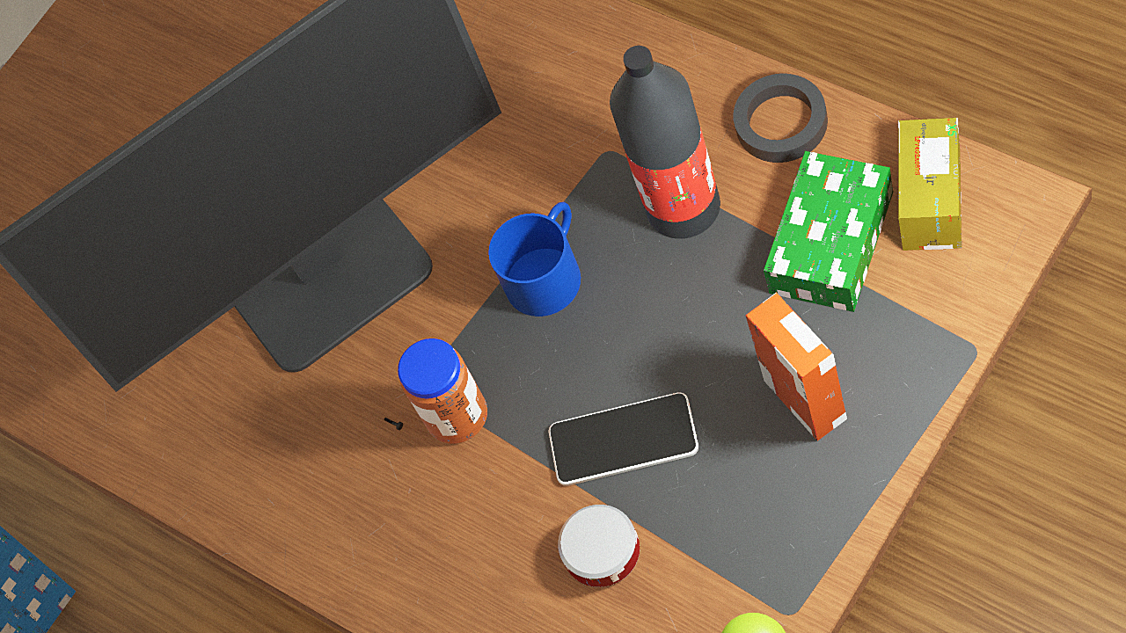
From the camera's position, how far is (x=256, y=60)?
2.224 metres

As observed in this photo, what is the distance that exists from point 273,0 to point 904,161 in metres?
0.882

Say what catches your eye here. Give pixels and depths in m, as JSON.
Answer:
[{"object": "phone", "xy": [623, 439], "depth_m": 2.390}]

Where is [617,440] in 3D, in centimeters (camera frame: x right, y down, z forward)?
(6.1, 13.8, 239.0)

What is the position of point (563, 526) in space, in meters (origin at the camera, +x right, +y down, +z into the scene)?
(0.000, 0.227, 2.331)

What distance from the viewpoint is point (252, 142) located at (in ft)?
7.583

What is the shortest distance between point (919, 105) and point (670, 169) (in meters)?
1.123

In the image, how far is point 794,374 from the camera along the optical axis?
2231 mm

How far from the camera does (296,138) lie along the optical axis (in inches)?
92.50

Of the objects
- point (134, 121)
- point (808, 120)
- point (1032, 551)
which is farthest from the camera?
point (1032, 551)

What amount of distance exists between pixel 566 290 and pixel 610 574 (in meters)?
0.354

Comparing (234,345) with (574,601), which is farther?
(234,345)

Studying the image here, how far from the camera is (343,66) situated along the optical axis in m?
2.312

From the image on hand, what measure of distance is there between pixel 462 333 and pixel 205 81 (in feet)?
1.734

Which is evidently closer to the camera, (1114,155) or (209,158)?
(209,158)

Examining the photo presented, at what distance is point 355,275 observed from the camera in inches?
100.73

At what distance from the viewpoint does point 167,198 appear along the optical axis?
7.517 ft

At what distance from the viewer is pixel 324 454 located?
2.468 meters
